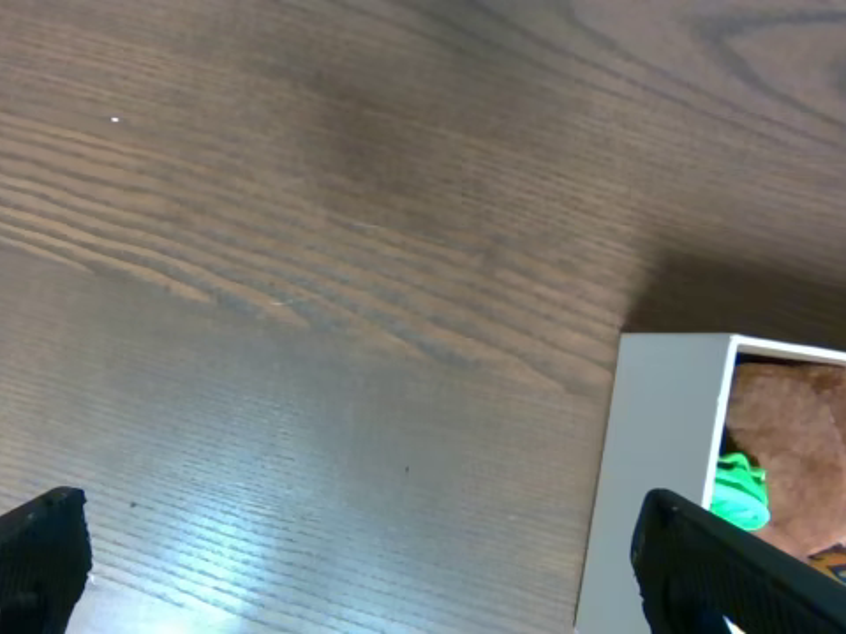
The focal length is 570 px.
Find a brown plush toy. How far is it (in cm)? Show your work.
Pixel: (801, 420)
Opposite edges: (787, 366), (837, 542)
Apparent size = √((837 - 787)² + (542 - 366)²) = 183 px
Real size ≈ 9.2 cm
Depth = focal length × real size / apparent size = 570 × 9.2 / 183 = 28.7 cm
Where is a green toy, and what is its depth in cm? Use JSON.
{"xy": [739, 504], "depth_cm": 27.8}
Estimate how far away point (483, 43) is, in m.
0.359
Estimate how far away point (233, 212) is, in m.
0.348
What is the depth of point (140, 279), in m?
0.344
